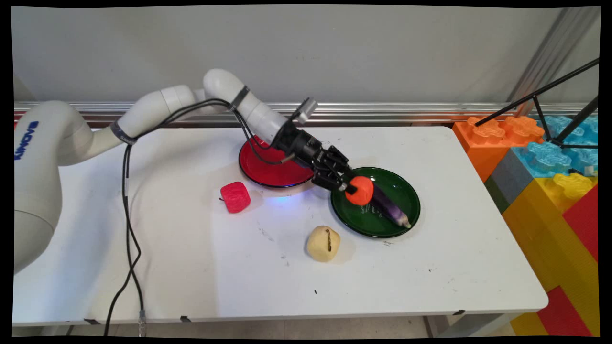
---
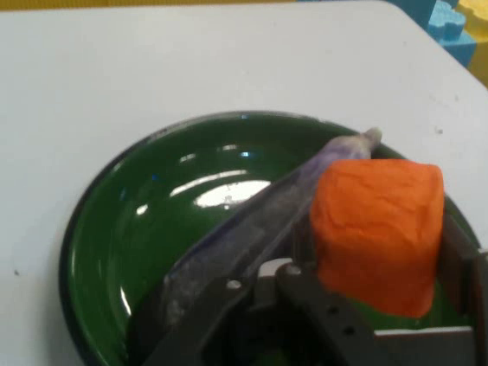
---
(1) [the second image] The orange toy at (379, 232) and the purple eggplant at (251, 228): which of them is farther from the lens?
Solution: the purple eggplant
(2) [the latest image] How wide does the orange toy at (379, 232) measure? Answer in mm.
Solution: 41 millimeters
